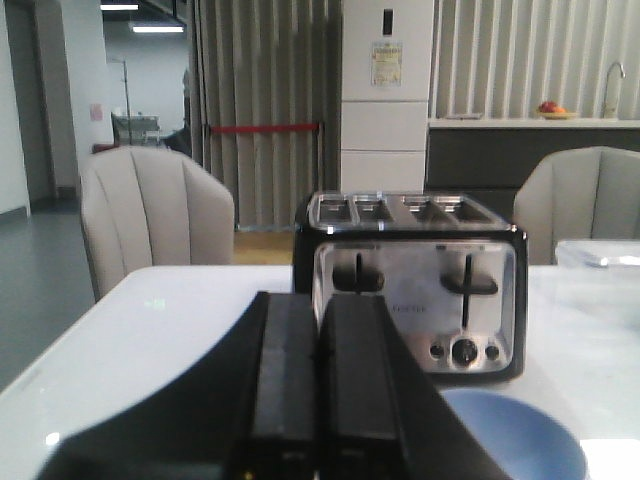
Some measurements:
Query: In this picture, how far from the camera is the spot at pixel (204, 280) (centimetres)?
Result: About 85.9 centimetres
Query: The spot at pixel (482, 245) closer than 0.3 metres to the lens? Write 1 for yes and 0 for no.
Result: 0
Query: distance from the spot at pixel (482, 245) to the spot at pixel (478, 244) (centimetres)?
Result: About 0.4 centimetres
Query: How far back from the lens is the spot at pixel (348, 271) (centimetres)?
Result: About 52.2 centimetres
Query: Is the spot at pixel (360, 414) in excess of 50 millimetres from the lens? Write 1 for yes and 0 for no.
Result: 1
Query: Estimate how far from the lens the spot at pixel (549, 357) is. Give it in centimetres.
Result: About 60.8 centimetres
